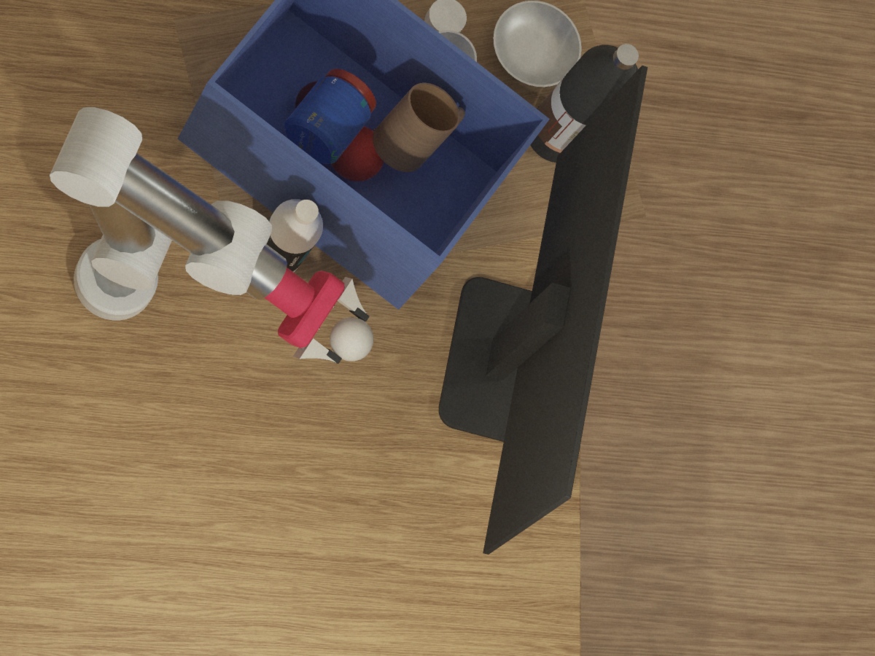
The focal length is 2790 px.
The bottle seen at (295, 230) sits 3.62 m from the camera.
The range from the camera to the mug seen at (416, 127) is 3.70 m.
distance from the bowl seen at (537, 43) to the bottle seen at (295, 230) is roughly 0.55 m
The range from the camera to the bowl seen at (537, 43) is 3.96 m.
